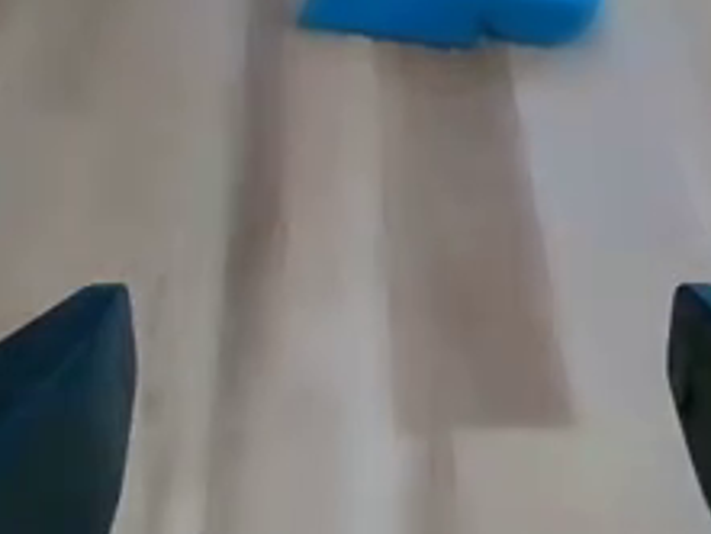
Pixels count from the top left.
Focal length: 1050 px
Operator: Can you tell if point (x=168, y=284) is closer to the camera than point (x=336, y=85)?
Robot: yes
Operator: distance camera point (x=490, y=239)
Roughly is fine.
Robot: 11 inches
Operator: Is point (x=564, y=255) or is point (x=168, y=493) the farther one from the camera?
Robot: point (x=564, y=255)
